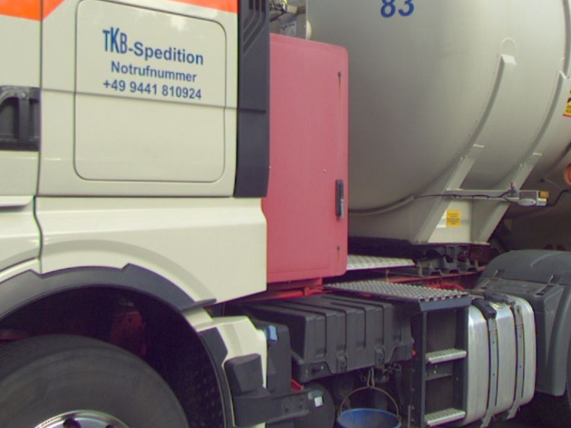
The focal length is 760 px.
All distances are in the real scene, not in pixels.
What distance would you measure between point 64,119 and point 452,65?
2559mm

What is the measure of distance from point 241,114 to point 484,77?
6.47 ft

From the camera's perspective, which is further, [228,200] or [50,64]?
[228,200]

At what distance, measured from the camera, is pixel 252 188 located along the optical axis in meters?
2.93

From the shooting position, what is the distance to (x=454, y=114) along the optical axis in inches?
170

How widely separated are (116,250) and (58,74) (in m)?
0.57

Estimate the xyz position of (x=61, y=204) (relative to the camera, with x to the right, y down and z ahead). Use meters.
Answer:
(-0.72, -0.03, 2.42)

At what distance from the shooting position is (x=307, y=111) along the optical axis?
352 centimetres

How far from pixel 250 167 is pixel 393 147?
1818 millimetres

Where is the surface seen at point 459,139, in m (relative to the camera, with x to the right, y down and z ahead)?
(1.00, -0.42, 4.44)

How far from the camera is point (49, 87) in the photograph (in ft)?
7.65

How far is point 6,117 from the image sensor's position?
2.26 meters

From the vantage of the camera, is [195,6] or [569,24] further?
[569,24]

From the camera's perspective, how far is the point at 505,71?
14.3 ft

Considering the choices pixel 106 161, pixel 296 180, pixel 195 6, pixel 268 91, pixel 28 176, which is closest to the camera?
pixel 28 176

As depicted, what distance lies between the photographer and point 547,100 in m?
4.74

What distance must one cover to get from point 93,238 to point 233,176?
62 cm

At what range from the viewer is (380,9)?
4.40m

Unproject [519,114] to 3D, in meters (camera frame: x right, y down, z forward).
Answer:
(1.40, -0.58, 4.62)

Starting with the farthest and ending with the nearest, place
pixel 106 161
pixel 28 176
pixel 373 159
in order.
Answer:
pixel 373 159, pixel 106 161, pixel 28 176

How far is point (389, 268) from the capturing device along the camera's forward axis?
4.97 meters

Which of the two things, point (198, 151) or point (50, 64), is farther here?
point (198, 151)

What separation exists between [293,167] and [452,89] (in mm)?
1303
